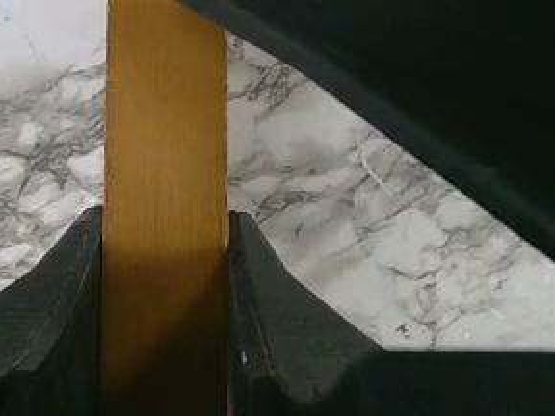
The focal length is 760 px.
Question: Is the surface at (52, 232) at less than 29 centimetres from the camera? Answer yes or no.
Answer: no

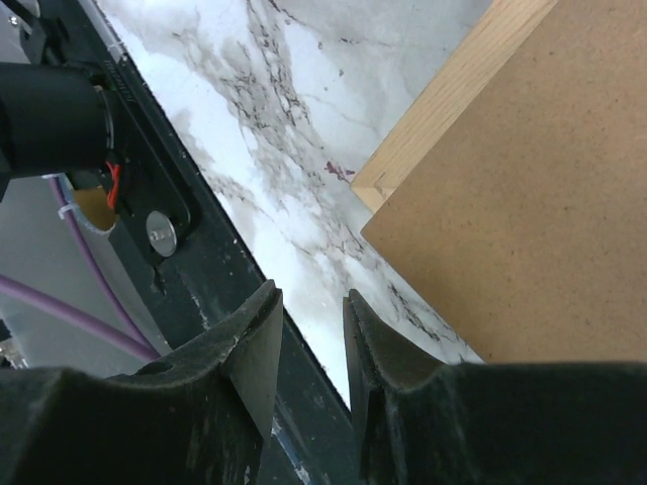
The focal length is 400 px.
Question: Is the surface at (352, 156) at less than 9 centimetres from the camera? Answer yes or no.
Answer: no

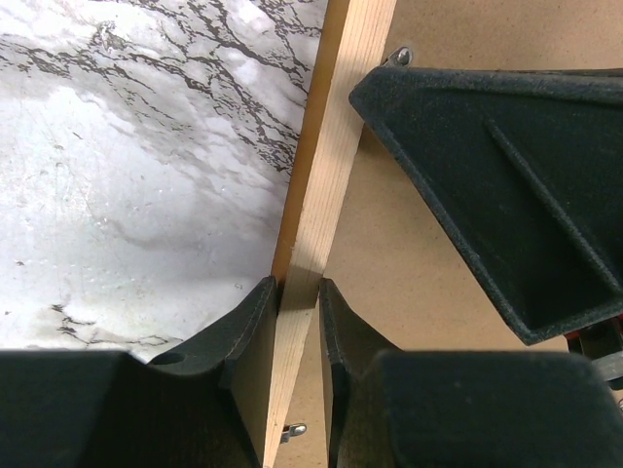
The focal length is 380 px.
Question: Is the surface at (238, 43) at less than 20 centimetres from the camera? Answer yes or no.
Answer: yes

